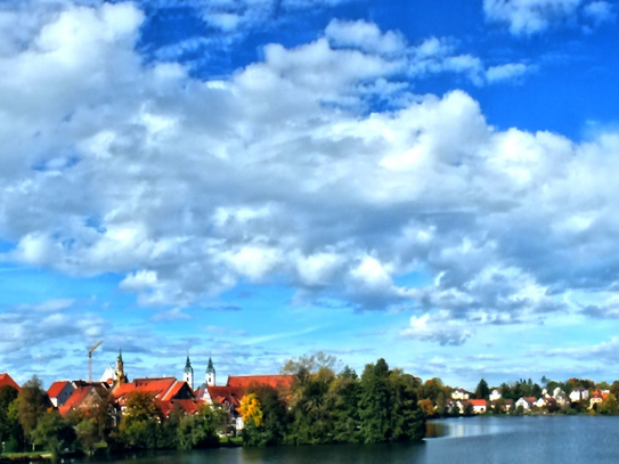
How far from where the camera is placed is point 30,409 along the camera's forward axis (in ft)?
254

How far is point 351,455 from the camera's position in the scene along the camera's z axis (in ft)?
240

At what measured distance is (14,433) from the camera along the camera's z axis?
75063mm

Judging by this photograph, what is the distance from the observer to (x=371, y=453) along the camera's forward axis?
247 feet

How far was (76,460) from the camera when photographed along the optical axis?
73.5 meters

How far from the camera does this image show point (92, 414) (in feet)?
264
